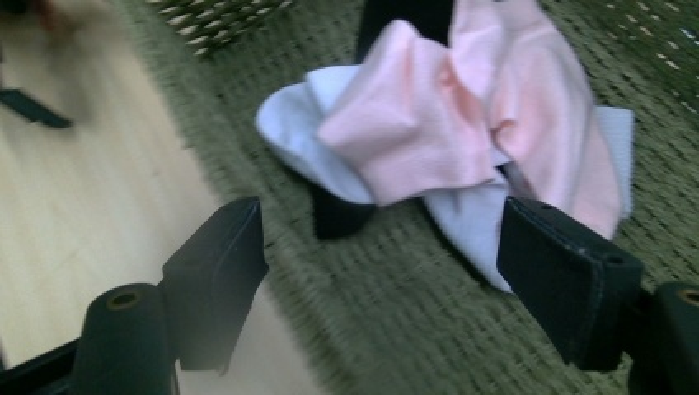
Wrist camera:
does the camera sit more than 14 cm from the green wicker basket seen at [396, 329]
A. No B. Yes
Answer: B.
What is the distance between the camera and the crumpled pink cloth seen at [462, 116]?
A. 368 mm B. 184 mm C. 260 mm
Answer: B.
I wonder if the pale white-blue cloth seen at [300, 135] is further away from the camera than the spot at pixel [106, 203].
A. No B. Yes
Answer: A.
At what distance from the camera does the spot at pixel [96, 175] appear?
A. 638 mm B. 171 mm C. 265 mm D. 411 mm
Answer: C.
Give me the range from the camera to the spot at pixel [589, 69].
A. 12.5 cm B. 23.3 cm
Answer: B.
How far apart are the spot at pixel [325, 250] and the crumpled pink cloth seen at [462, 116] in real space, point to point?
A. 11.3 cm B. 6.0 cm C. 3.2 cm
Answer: A.
